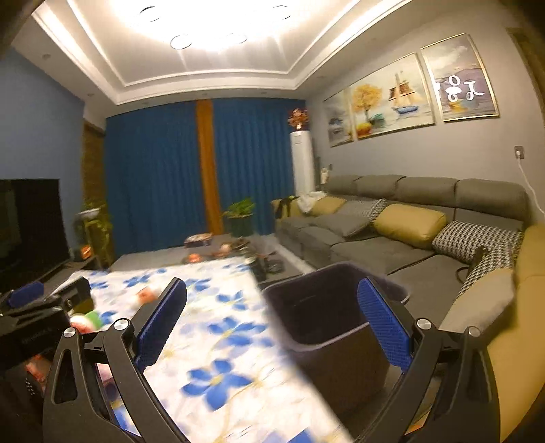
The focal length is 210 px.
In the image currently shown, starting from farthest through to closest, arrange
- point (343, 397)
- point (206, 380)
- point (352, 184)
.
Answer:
point (352, 184) > point (343, 397) > point (206, 380)

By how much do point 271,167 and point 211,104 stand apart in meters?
1.523

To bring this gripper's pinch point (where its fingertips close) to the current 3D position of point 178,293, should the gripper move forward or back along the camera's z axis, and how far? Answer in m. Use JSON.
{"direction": "back", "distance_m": 0.036}

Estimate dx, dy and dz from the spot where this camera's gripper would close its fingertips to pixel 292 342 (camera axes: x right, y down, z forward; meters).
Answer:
(0.029, 0.127, 0.126)

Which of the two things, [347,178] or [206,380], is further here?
[347,178]

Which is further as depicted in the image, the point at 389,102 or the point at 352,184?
the point at 352,184

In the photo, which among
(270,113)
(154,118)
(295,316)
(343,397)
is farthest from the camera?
(270,113)

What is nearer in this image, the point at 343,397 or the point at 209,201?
the point at 343,397

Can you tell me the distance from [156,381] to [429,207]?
1.948m

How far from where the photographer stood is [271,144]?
11.283 feet

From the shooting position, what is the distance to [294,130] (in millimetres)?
3481

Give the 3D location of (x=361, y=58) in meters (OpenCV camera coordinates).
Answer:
(1.132, -2.038, 1.834)

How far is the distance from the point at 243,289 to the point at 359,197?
218.9 centimetres

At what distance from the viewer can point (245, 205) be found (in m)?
1.582

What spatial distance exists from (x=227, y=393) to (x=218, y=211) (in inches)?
128.57

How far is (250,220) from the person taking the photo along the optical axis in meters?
1.467

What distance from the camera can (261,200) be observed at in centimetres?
355.0

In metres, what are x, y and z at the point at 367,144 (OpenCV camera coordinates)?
(1.185, -0.952, 2.258)

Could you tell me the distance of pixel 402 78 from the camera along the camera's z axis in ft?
4.741

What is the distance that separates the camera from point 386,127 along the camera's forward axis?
6.203ft

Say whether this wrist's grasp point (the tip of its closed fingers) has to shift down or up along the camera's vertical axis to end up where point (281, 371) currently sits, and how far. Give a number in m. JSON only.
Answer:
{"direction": "down", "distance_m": 0.181}

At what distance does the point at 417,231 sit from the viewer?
1231mm

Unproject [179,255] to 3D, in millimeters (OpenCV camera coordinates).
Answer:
(-1312, 460, 2821)

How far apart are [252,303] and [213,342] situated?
147 mm

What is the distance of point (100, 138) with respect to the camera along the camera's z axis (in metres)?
2.437

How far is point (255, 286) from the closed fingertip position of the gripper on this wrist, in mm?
430

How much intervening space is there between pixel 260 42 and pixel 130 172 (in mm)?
2733
